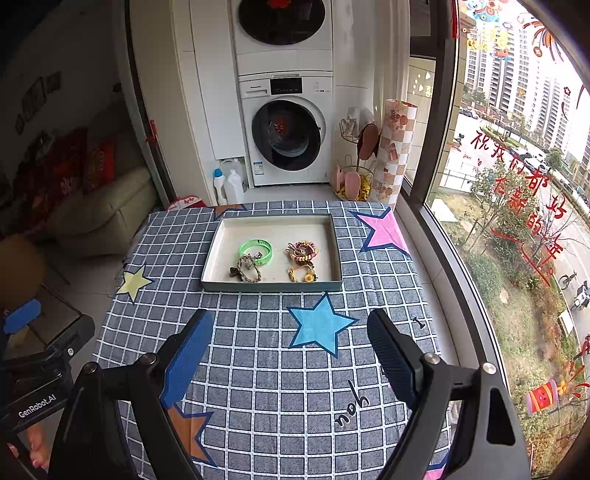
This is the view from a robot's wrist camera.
Q1. will need to grip the tray, how wide is it
No need to be exact. Reply in plain English.
A1. 0.31 m wide.

Q2. Compare the depth of the tray and the blue star seen at [320, 324]; which is closer to the camera? Reply in plain English.
A2. The blue star sits closer.

